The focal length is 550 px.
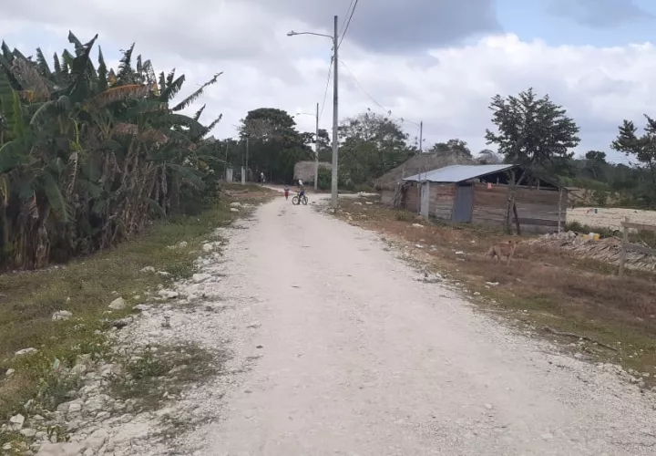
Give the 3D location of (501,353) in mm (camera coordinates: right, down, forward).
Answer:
(1927, 1391, 6070)

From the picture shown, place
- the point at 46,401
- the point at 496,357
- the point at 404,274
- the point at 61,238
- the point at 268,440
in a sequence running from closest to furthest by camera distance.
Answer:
the point at 268,440 < the point at 46,401 < the point at 496,357 < the point at 404,274 < the point at 61,238

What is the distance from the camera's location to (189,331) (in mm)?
6707

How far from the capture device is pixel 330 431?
4.18 meters

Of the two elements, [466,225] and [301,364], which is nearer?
[301,364]

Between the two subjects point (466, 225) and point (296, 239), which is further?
point (466, 225)

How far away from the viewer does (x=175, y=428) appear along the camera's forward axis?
4262mm

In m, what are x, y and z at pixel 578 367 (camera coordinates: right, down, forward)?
(2.65, 1.47, 5.80)

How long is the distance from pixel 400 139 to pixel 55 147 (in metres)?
43.6

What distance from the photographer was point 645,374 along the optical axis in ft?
18.9

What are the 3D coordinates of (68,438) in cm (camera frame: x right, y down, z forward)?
(-196, 158, 412)

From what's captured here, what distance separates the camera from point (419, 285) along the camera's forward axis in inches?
368

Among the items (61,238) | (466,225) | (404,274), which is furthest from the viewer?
(466,225)

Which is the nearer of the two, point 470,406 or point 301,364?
point 470,406

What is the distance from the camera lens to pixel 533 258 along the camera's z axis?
13852mm

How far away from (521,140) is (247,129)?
39807 mm

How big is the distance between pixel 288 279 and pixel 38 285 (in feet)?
15.9

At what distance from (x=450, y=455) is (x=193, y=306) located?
16.0 ft

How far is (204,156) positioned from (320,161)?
42242 mm

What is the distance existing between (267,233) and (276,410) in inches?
465

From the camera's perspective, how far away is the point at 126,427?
4293mm

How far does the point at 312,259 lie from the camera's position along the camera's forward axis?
11.6 metres

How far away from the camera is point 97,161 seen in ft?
47.1
